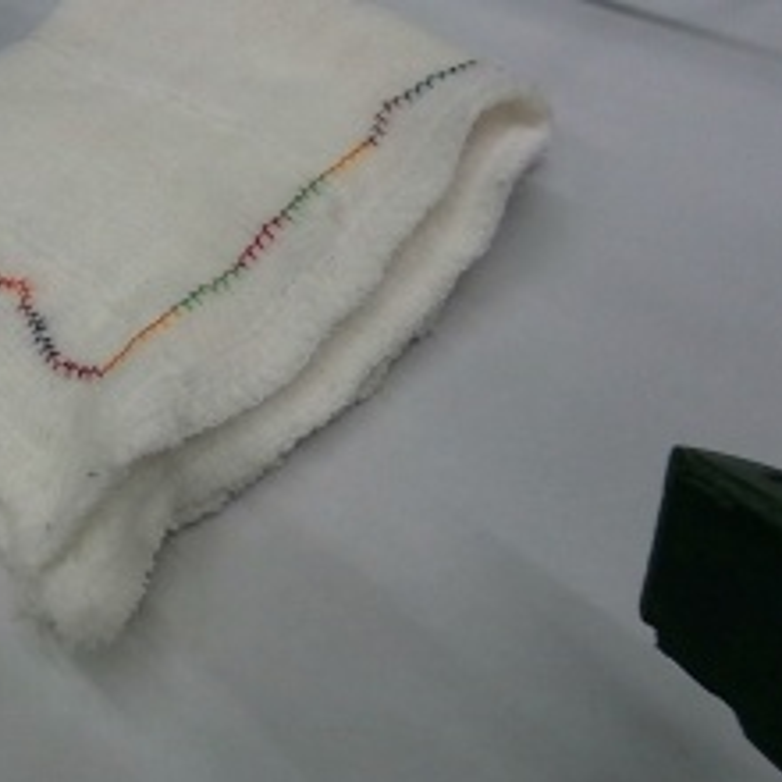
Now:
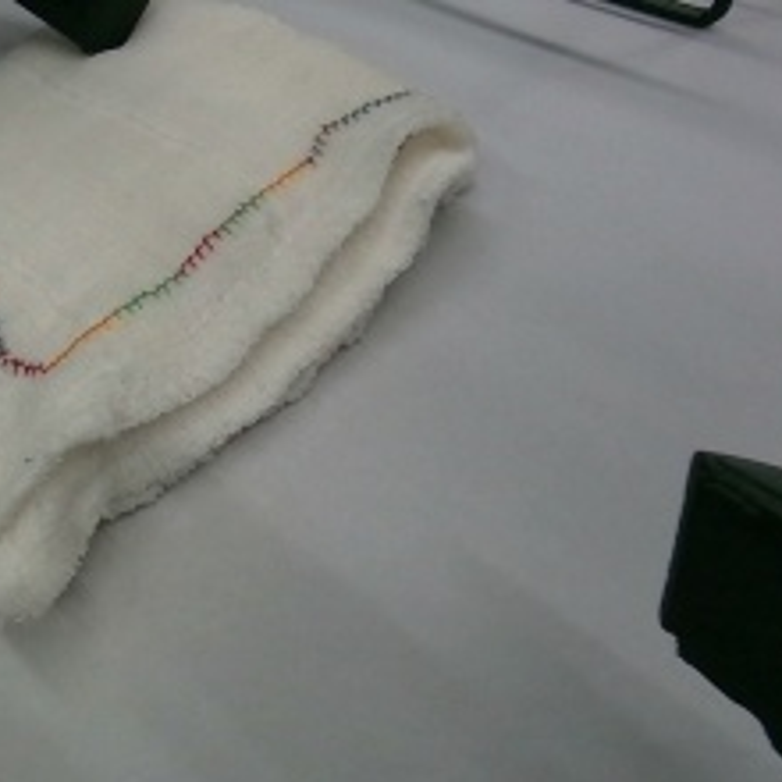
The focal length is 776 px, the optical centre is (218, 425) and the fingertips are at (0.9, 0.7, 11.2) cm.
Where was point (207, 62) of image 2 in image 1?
[253, 34]
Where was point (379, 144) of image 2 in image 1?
[449, 121]
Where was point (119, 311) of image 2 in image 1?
[176, 307]
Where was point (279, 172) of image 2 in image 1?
[339, 154]
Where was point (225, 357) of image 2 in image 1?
[292, 355]
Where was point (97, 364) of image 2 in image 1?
[158, 366]
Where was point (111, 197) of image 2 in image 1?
[160, 185]
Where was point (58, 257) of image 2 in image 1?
[107, 251]
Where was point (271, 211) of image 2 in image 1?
[334, 196]
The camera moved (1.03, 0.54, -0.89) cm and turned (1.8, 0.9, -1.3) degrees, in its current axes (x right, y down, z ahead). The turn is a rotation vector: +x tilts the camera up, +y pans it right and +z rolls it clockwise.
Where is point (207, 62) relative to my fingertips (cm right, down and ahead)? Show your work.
Same point in image 1: (253, 34)
Lens distortion: small
With the camera's turn undone = (253, 34) rotated by (-1.8, -0.9, 1.3) degrees = (249, 65)
Disparity in x = 249 - 207 = 42 px
Pixels from centre = 249 - 218 = 31 px
Depth = (focal length * move right - pixels from centre * move ahead) / disparity = (776 * 1.03 - 31 * (-0.89)) / 42 = (799.28 - (-27.59)) / 42 = 826.87 / 42 = 19.7 cm
Right of the camera = (x - centre x) * depth / focal length = (207 - 218) * 19.7 / 776 = -0.3 cm
Down from the camera = (y - centre y) * depth / focal length = (62 - 425) * 19.7 / 776 = -9.2 cm
Offset = (right, down, depth) - fingertips = (-0.3, -9.2, 19.7) - (0.9, 0.7, 11.2) = (-1.2, -9.9, 8.5) cm
Between the fingers? no
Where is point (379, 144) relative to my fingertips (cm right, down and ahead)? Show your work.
Same point in image 1: (449, 121)
Lens distortion: small
With the camera's turn undone = (449, 121) rotated by (-1.8, -0.9, 1.3) degrees = (440, 155)
Disparity in x = 440 - 379 = 61 px
Pixels from centre = 440 - 218 = 222 px
Depth = (focal length * move right - pixels from centre * move ahead) / disparity = (776 * 1.03 - 222 * (-0.89)) / 61 = (799.28 - (-197.58)) / 61 = 996.86 / 61 = 16.3 cm
Right of the camera = (x - centre x) * depth / focal length = (379 - 218) * 16.3 / 776 = 3.4 cm
Down from the camera = (y - centre y) * depth / focal length = (144 - 425) * 16.3 / 776 = -5.9 cm
Offset = (right, down, depth) - fingertips = (3.4, -5.9, 16.3) - (0.9, 0.7, 11.2) = (2.5, -6.6, 5.1) cm
Between the fingers? no
